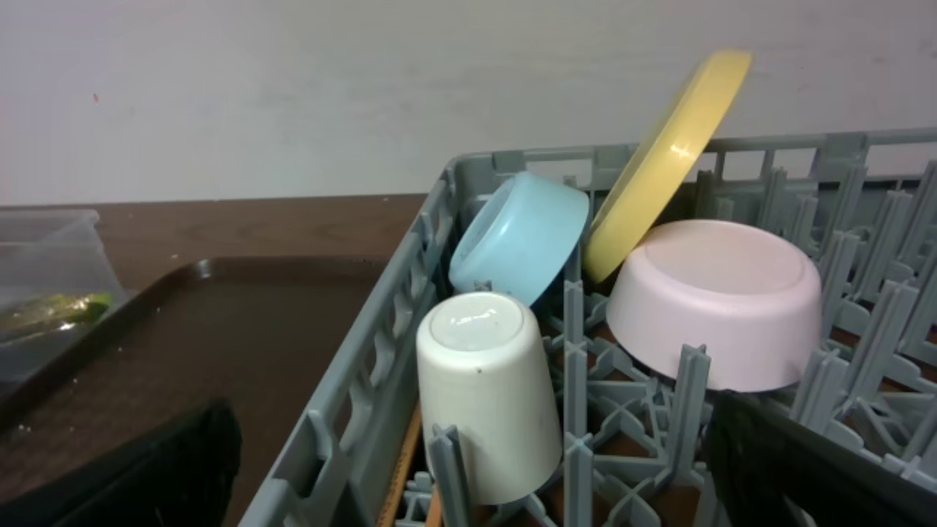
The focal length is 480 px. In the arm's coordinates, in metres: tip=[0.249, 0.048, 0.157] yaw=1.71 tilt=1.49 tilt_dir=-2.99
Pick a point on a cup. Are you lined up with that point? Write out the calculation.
Cup: at (488, 388)
Where the gripper would land if lowered straight down: below the image
Offset right in the image: about 0.000 m
Offset up in the image: about 0.085 m
Image right, in the arm's axes = (cos(yaw), sin(yaw)) = (cos(1.71), sin(1.71)) = (-0.139, 0.990)
Image up, in the arm's axes = (-sin(yaw), cos(yaw)) = (-0.990, -0.139)
Move = offset right * image right + offset up * image up = 0.000 * (-0.139, 0.990) + 0.085 * (-0.990, -0.139) = (-0.084, -0.012) m
New position = tip + move = (0.249, 0.048) + (-0.084, -0.012) = (0.165, 0.036) m
Distance to move = sqrt((-0.084)^2 + (-0.012)^2) = 0.085 m
Lined up (within 0.02 m)? 0.085 >= 0.02, so no
